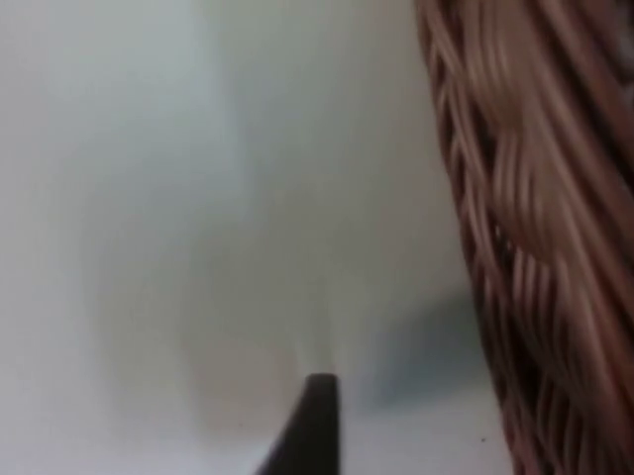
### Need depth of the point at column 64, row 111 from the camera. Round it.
11 cm

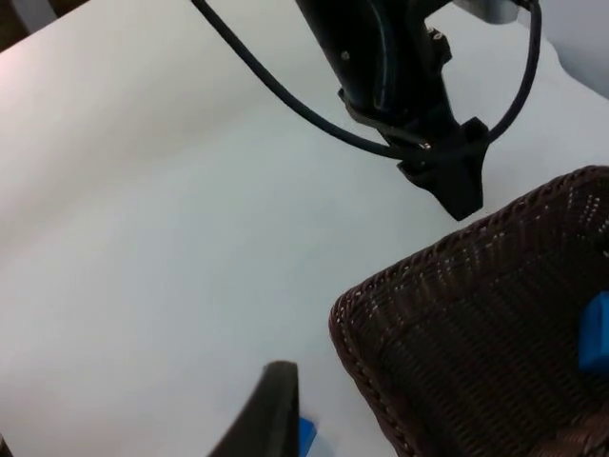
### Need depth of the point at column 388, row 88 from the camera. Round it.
36 cm

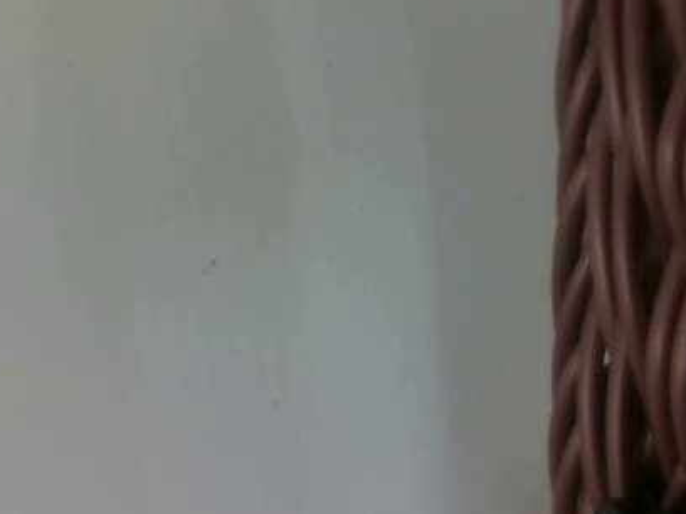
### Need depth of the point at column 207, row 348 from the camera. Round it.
23 cm

